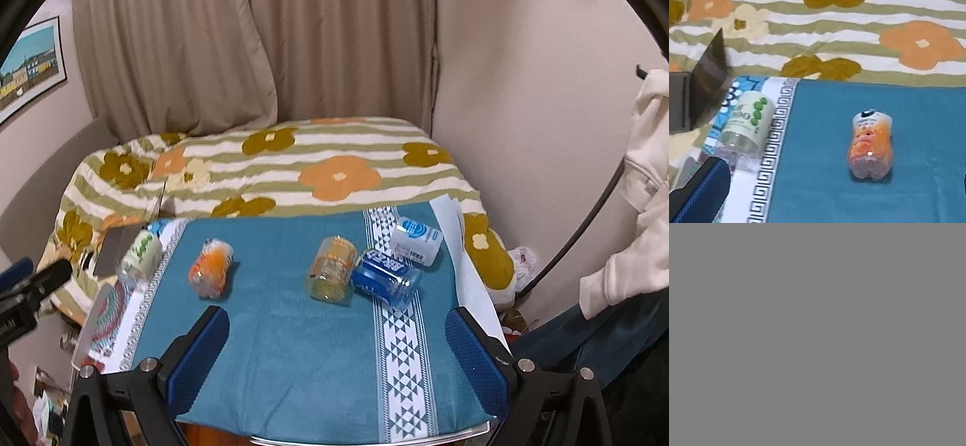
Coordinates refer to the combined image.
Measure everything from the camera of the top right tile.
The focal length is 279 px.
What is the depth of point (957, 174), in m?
0.373
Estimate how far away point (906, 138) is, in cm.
42.4
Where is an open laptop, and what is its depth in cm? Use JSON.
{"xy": [680, 97], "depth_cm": 73.9}
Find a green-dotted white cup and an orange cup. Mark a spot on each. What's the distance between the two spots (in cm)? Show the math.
Green-dotted white cup: at (745, 122), depth ≈ 36.5 cm
Orange cup: at (870, 145), depth ≈ 34.6 cm
Offset across the image ≈ 17.2 cm
Depth offset = 36.5 - 34.6 = 1.9 cm
Distance = √(offset across the image² + depth offset²) = √(17.2² + 1.9²) = 17.3 cm
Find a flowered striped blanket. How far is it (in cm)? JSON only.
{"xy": [851, 30], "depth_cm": 98.2}
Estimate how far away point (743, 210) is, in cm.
32.6
